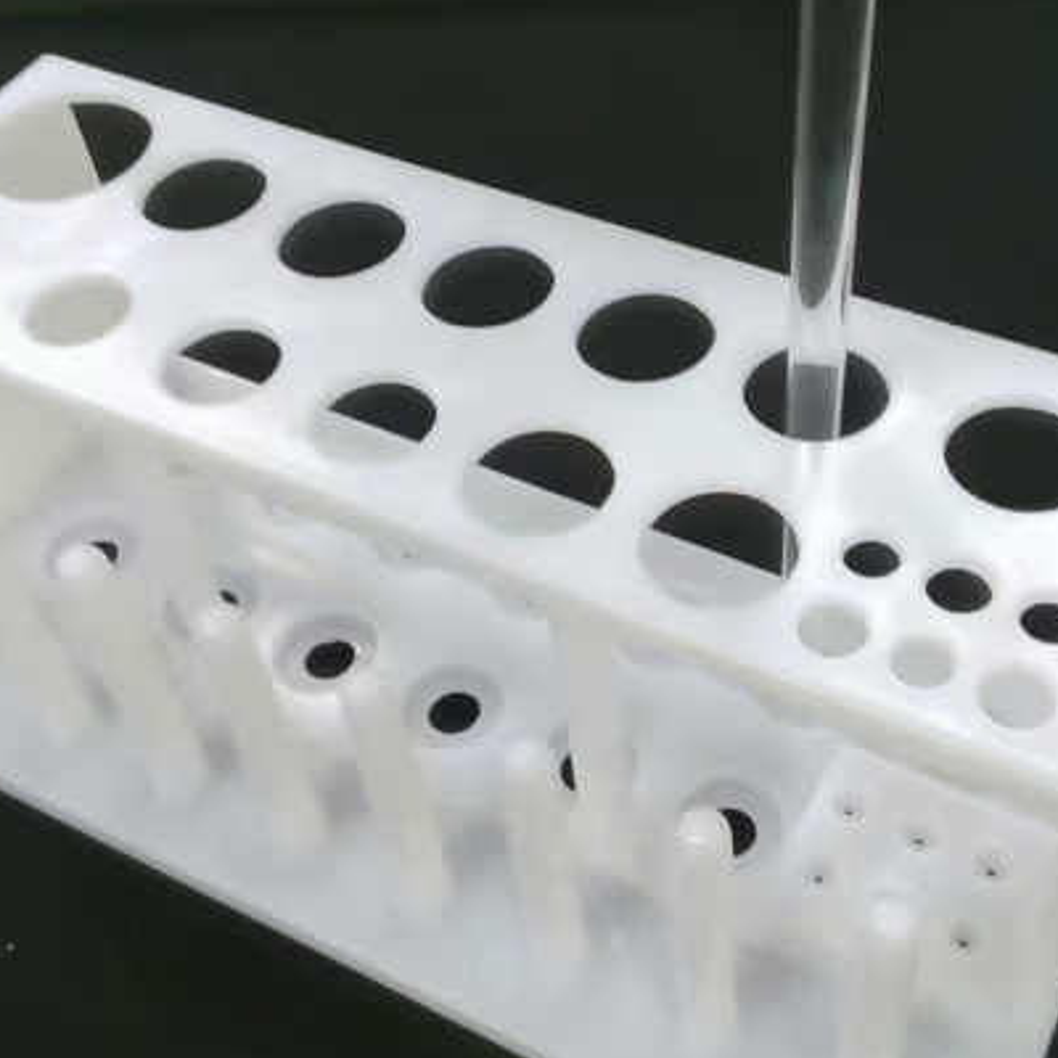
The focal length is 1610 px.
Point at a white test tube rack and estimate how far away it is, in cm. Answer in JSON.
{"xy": [559, 583], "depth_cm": 21.7}
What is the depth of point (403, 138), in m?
0.43
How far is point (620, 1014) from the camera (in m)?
0.26
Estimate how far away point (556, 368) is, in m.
0.24
